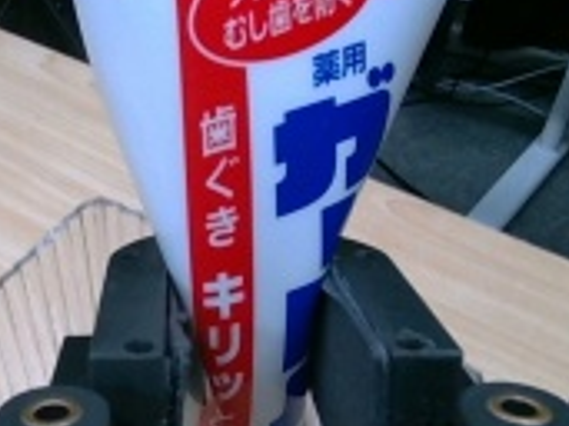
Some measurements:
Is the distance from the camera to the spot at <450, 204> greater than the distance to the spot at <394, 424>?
Yes.
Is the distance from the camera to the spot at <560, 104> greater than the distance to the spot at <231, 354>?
Yes.
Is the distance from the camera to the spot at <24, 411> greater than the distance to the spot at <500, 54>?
No.
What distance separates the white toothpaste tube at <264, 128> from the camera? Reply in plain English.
The white toothpaste tube at <264, 128> appears at a camera distance of 73 millimetres.
